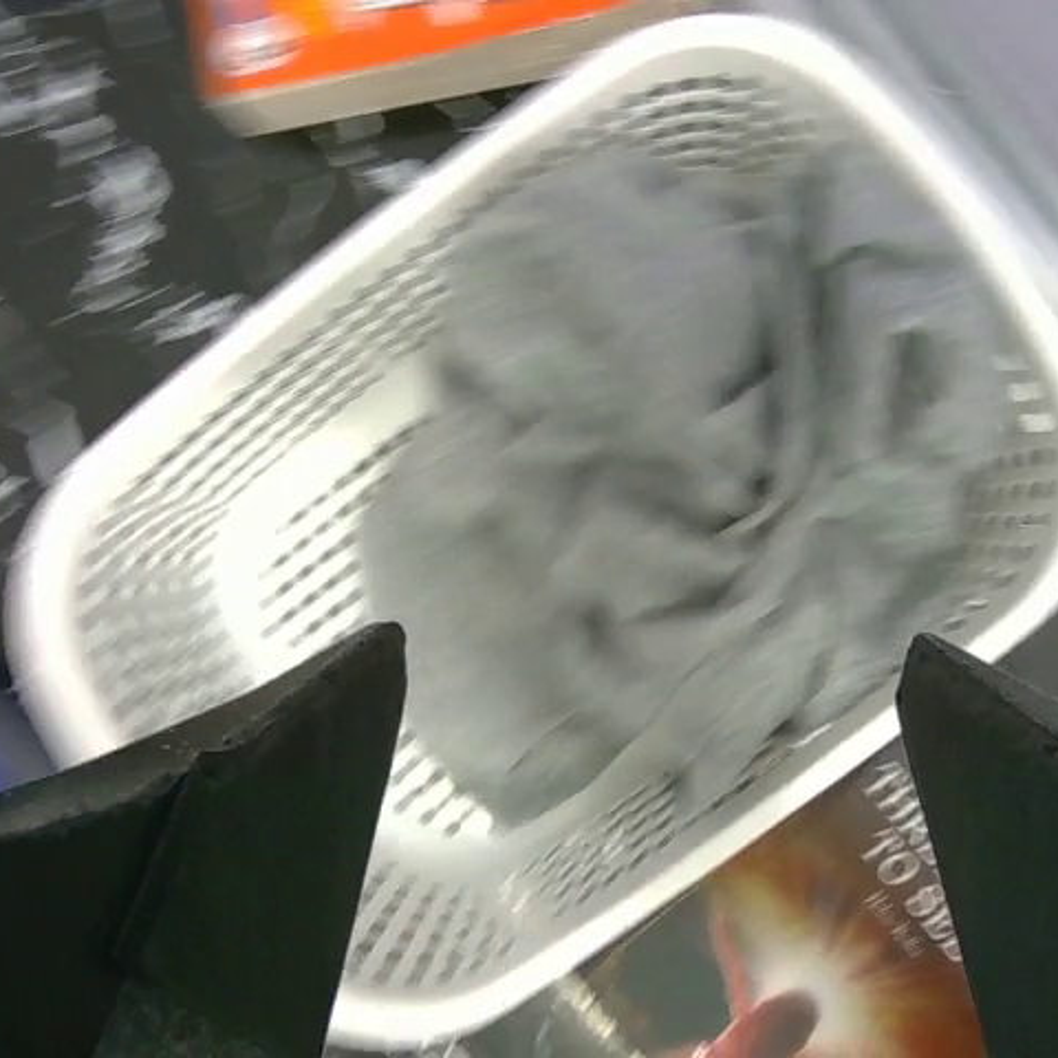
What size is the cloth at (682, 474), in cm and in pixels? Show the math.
Real span ≈ 22.7 cm
Opposite edges: (585, 784), (776, 176)
Span in the image = √((776 - 585)² + (784 - 176)²) = 637 px
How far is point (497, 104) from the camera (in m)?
0.38
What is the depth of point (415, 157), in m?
0.38
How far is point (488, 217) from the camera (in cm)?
29.7
